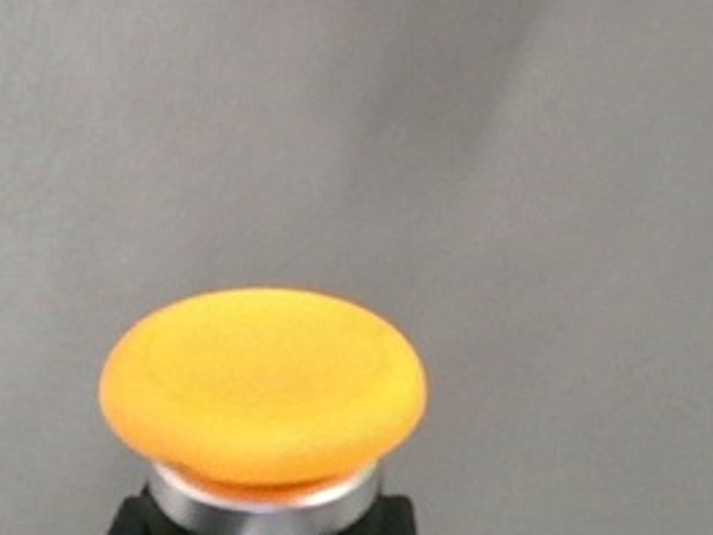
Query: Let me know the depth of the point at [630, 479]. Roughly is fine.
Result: Approximately 13 inches.
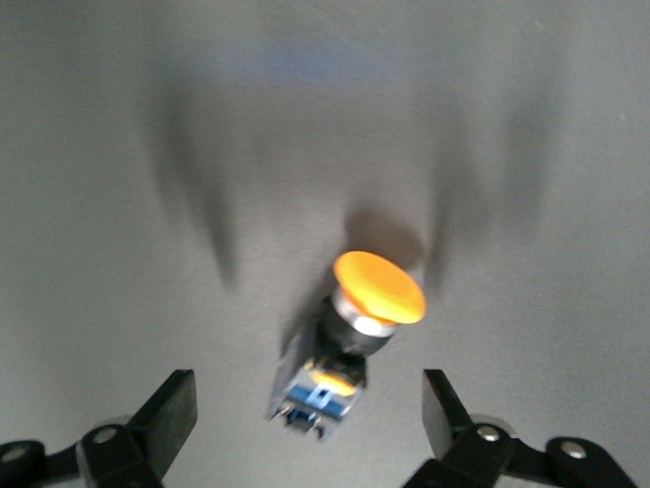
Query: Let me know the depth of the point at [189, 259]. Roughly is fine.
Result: Approximately 7 inches.
